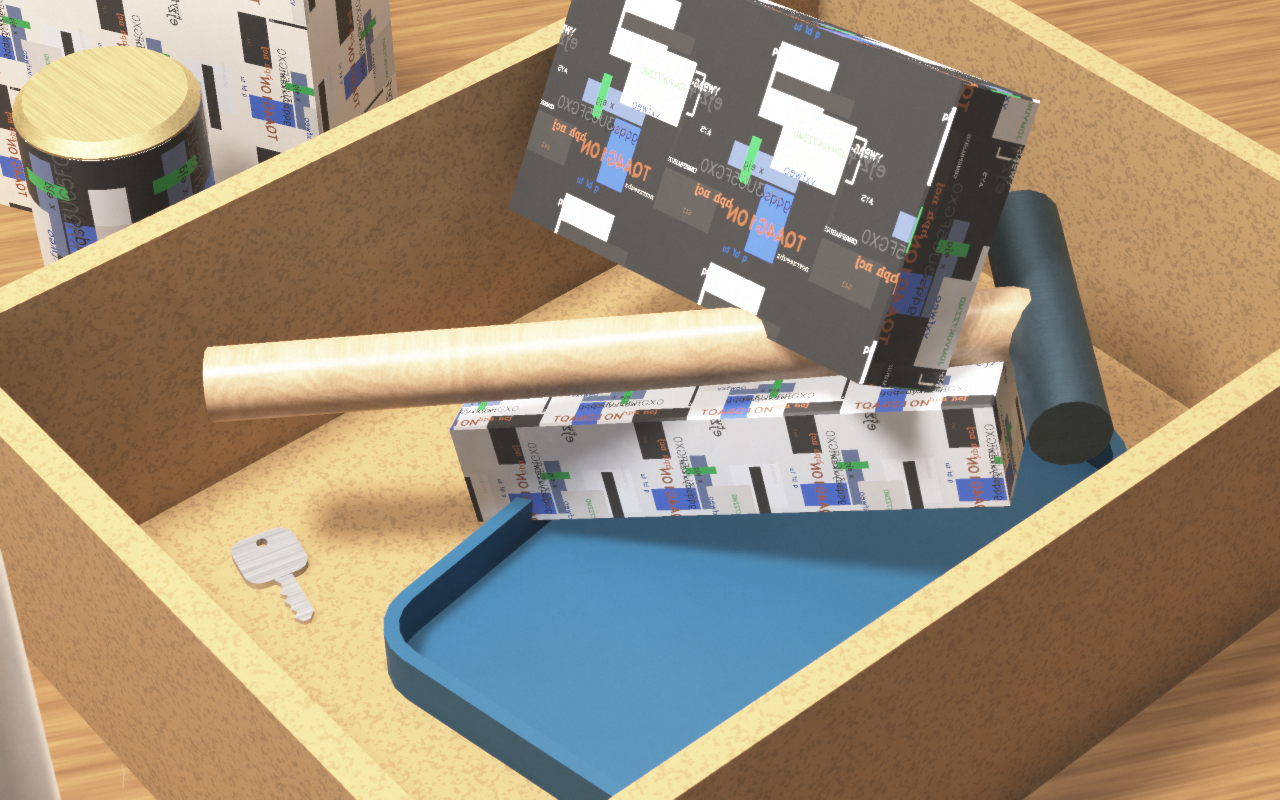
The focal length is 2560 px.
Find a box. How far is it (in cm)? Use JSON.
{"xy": [778, 174], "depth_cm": 83.2}
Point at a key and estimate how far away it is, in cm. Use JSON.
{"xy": [275, 567], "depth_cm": 89.0}
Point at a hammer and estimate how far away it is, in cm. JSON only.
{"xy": [689, 353], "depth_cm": 83.1}
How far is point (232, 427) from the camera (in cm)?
91.6
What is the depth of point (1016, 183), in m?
0.968
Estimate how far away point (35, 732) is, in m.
0.468
